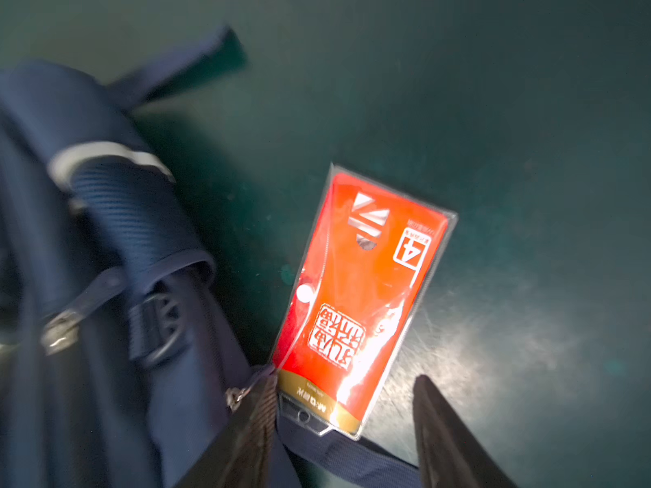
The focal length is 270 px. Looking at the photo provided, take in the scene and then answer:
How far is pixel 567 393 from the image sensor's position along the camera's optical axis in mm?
161

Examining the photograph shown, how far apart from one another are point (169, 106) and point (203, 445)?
0.219 m

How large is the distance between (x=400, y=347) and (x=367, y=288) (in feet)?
0.149

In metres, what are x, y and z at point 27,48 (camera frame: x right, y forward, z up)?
(-0.276, 0.256, 0.169)

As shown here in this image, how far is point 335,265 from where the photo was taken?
0.603 feet

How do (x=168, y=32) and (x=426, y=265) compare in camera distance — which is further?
(x=168, y=32)

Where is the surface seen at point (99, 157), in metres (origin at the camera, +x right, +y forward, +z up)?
(-0.133, 0.162, 0.048)

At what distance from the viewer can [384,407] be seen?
0.642 feet

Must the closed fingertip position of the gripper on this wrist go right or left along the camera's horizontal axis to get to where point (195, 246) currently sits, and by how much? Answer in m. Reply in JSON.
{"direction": "left", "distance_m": 0.083}

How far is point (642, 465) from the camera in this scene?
15.5 cm

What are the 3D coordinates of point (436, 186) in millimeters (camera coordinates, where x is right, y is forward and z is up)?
(68, 167, 33)

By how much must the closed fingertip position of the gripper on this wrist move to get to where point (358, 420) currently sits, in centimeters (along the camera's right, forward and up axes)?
(2.2, 9.9, -6.6)

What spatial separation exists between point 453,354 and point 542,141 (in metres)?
0.128

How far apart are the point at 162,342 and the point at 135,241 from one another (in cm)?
5.5

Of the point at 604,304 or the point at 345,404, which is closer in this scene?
the point at 604,304

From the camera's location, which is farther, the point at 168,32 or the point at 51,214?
the point at 168,32

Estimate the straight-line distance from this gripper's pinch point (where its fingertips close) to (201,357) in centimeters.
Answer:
8.8

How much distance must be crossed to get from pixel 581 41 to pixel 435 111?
75 millimetres

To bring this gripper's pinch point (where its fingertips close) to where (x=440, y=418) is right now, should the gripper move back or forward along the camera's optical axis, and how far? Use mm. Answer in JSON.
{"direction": "back", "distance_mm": 23}

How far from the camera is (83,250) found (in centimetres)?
16.1

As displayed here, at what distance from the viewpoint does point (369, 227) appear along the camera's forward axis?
0.174 metres

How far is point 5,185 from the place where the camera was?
16.0 cm

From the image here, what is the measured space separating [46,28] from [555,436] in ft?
1.615

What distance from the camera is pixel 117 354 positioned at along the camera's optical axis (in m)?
0.155

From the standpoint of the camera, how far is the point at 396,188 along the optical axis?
0.174 metres
